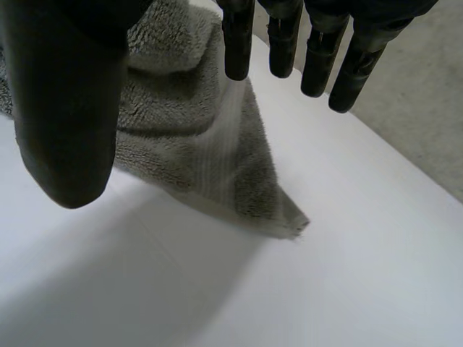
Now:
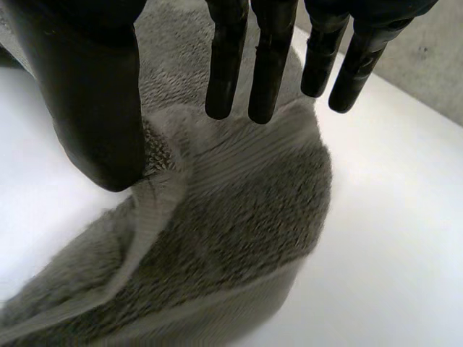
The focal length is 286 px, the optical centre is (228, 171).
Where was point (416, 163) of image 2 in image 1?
[346, 179]
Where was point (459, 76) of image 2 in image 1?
[392, 100]
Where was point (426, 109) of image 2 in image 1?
[363, 127]
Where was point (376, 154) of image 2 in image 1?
[311, 169]
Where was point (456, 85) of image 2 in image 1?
[388, 107]
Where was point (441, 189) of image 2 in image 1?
[365, 205]
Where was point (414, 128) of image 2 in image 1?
[349, 145]
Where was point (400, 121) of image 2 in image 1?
[337, 137]
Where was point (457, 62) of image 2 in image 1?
[391, 87]
